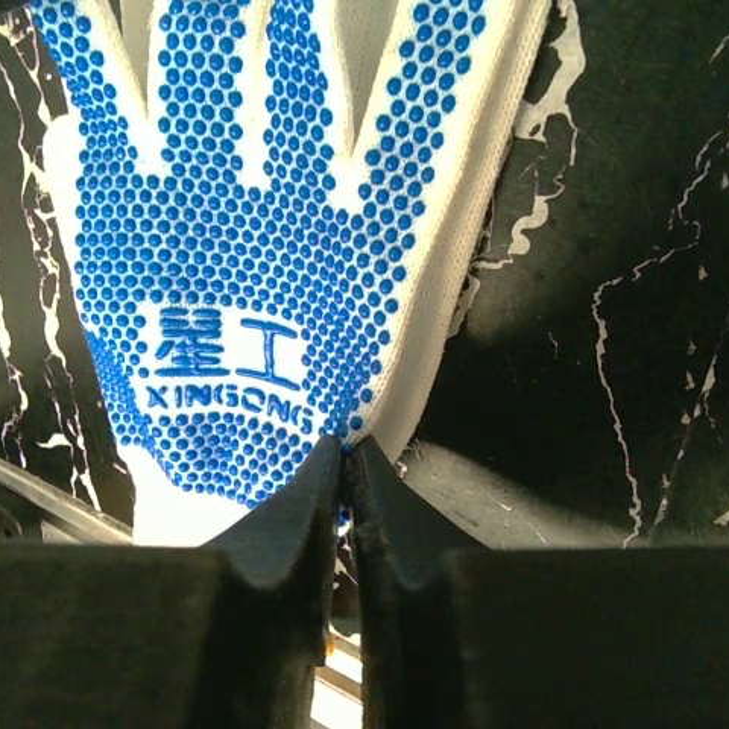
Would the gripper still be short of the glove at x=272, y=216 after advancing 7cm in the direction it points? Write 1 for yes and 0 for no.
0
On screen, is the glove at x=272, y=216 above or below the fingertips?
above
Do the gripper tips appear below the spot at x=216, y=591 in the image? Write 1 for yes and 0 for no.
0
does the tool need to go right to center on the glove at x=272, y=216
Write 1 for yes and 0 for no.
0
